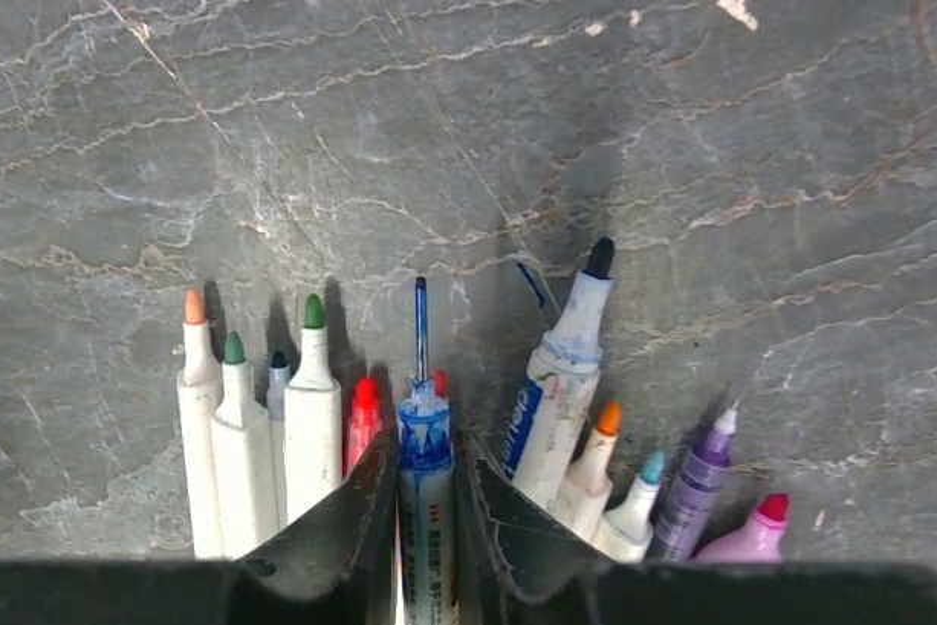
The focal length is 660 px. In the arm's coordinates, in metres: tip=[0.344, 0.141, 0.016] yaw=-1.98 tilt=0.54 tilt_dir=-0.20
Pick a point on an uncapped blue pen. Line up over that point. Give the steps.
Uncapped blue pen: at (425, 535)
Going straight down, the gripper lands at: (433, 427)
Offset right in the picture ≈ 0.004 m
Offset up in the picture ≈ 0.000 m
Picture right, in the arm's axes = (cos(yaw), sin(yaw)) = (cos(-1.98), sin(-1.98)) = (-0.398, -0.917)
Picture up, in the arm's axes = (-sin(yaw), cos(yaw)) = (0.917, -0.398)
Move = offset right * picture right + offset up * picture up = 0.004 * (-0.398, -0.917) + 0.000 * (0.917, -0.398) = (-0.002, -0.004) m
New position = tip + move = (0.344, 0.141) + (-0.002, -0.004) = (0.342, 0.137) m
Distance to move = sqrt((-0.002)^2 + (-0.004)^2) = 0.004 m
Lined up before the move (within 0.02 m)? 0.004 < 0.02, so yes
